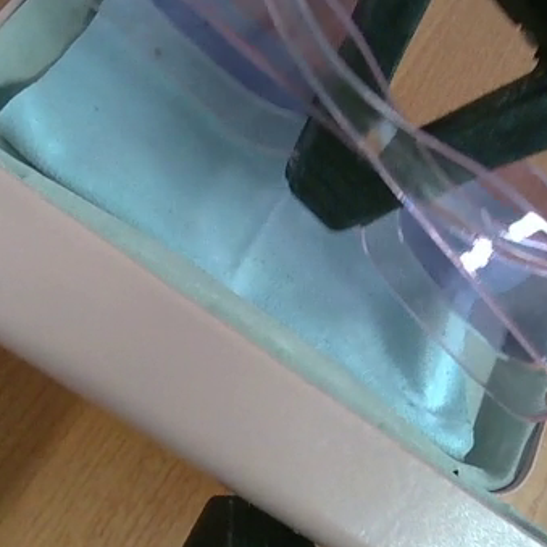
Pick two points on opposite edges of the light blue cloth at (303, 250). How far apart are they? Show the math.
Actual size: about 12.8 cm
Endpoints: (63, 57), (466, 382)
Apparent size = sqrt((466 - 63)^2 + (382 - 57)^2) = 518 px
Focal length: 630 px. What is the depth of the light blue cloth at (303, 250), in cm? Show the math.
Distance from the camera = focal length * actual size / apparent size = 630 * 12.8 / 518 = 15.6 cm
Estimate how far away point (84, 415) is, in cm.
13.5
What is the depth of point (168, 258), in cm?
14.0
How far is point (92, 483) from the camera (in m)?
0.13
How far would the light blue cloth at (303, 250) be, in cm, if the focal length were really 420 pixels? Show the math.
Distance from the camera = focal length * actual size / apparent size = 420 * 12.8 / 518 = 10.4 cm
